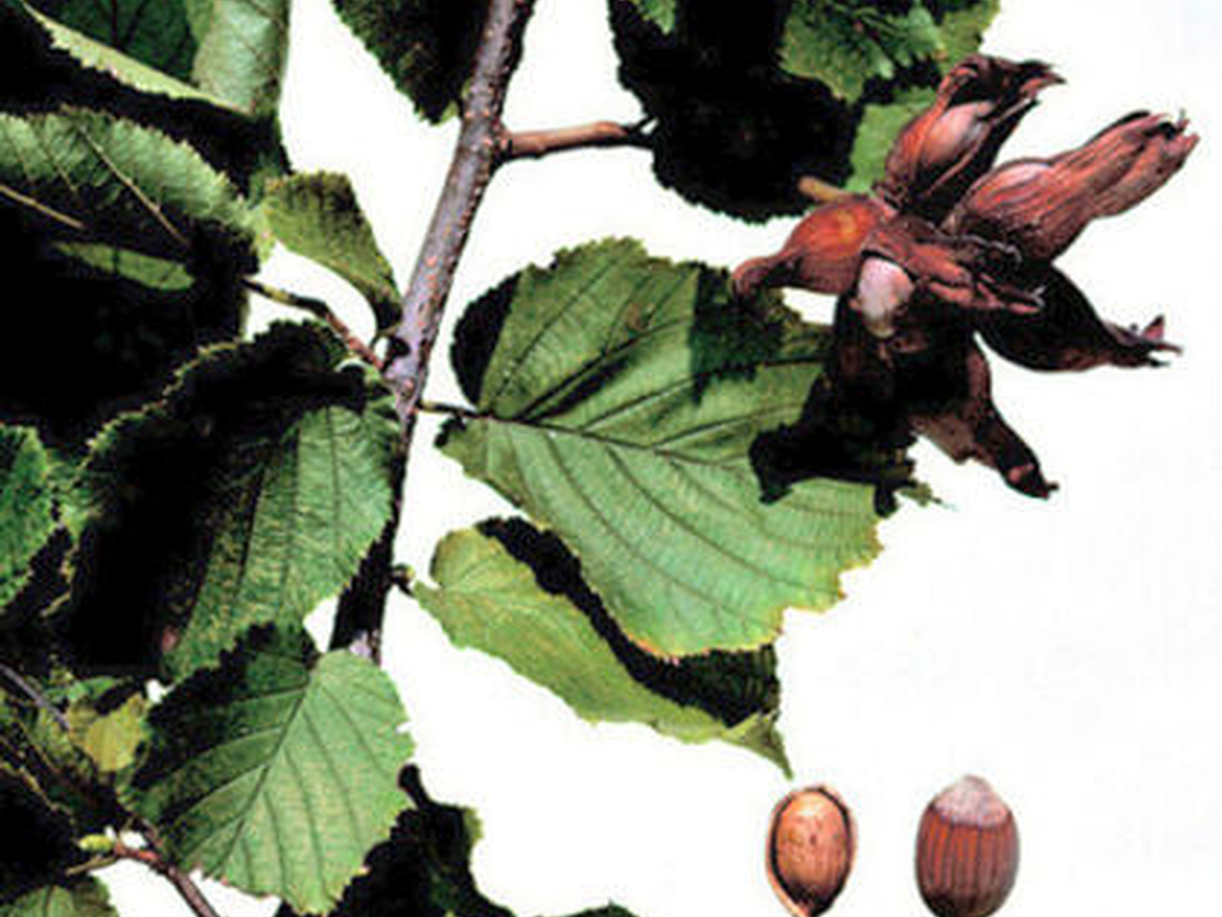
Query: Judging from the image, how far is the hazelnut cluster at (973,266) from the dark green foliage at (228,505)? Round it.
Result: About 4 in, straight-line.
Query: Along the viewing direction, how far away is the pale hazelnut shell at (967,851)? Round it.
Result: Roughly 21 in.
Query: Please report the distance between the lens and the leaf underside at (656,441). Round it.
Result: Depth: 20 in.
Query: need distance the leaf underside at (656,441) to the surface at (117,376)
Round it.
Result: 3 in
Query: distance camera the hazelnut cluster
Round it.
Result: I'd say 19 in.
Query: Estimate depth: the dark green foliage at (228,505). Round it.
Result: That's 19 in.
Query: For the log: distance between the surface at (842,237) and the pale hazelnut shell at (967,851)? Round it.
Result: 4 in
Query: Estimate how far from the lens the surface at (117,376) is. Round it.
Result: Approximately 21 in.
